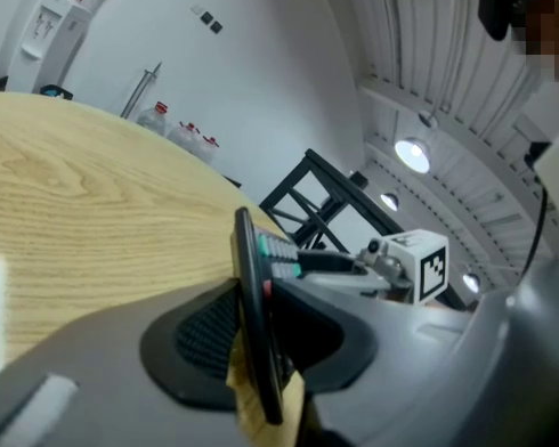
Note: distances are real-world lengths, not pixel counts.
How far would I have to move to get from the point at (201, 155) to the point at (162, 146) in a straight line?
1.56 m
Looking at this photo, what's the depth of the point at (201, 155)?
1.56 m
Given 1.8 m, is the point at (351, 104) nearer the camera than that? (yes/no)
no
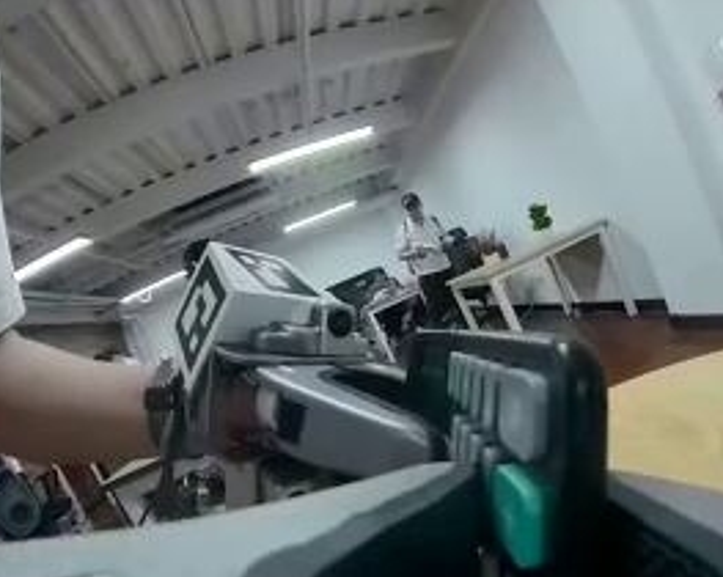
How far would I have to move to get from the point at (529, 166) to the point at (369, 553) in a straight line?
3.19 m
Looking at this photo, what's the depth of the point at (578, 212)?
2.52 m
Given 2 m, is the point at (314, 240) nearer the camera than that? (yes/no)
no
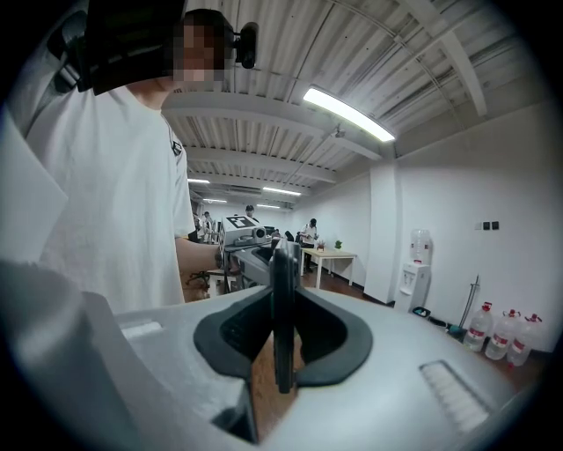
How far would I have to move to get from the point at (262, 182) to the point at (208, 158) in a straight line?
2.04 m
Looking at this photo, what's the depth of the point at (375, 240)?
2.02 m
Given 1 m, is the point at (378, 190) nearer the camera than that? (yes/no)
no
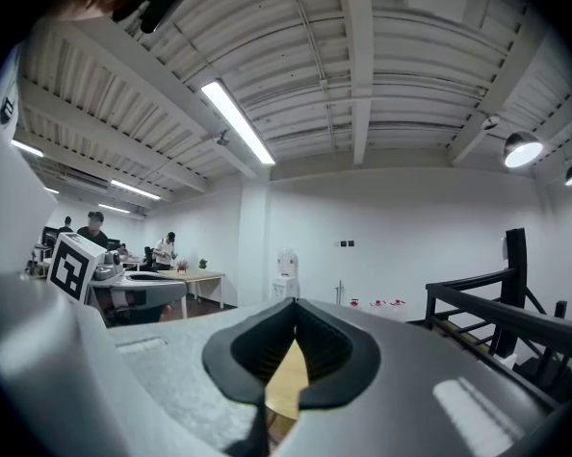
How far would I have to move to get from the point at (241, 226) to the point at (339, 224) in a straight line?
1.60 m
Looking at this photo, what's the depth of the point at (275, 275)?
2.16 m
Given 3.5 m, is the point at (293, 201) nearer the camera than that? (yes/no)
yes
